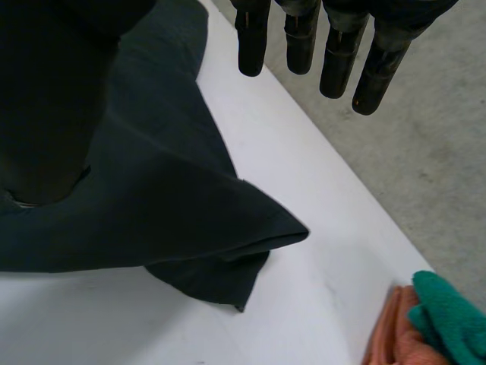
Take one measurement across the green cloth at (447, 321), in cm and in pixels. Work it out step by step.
Physical size ≈ 5.5 cm
Edges: (428, 343), (466, 300)
Size in pixels = √((466 - 428)² + (343 - 300)²) = 57 px
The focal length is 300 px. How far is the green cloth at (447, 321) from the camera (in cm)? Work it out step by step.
Depth = focal length · physical size / size in pixels = 300 · 5.5 / 57 = 28.9 cm
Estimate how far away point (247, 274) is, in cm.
28.1
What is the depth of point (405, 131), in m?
0.615
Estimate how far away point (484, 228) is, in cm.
57.7
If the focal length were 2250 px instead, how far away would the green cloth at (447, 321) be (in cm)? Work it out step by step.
Depth = focal length · physical size / size in pixels = 2250 · 5.5 / 57 = 217.1 cm
